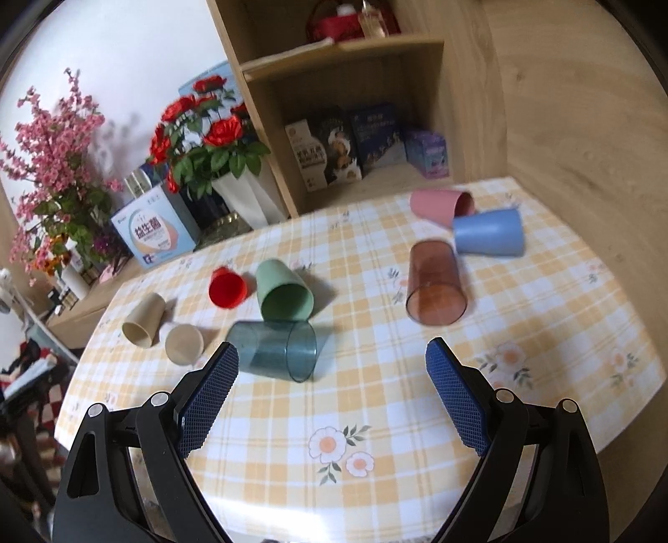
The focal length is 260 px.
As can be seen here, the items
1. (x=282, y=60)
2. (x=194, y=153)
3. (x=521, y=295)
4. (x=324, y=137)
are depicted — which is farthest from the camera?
(x=324, y=137)

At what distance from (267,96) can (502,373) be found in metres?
0.718

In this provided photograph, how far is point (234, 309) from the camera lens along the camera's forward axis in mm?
409

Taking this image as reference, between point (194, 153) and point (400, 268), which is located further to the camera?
point (194, 153)

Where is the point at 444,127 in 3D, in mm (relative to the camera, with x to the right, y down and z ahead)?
(286, -374, 519)

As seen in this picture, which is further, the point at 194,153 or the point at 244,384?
the point at 194,153

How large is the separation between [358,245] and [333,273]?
0.075 metres

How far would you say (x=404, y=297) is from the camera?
0.331 metres

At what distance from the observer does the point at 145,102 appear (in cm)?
60.9

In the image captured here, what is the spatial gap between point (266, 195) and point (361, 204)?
0.221m

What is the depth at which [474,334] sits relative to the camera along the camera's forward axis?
0.257 meters

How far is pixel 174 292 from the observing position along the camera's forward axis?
51.7cm

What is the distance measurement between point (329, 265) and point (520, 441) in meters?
0.389

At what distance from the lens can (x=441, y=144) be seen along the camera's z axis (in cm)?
55.3

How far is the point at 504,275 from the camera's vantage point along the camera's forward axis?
0.302 metres

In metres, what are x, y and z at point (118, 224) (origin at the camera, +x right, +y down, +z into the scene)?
(-0.709, -0.176, 0.637)

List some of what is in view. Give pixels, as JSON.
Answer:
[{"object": "teal clear cup", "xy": [274, 349]}, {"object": "brown clear cup", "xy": [436, 284]}]

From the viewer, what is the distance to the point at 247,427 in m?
0.248
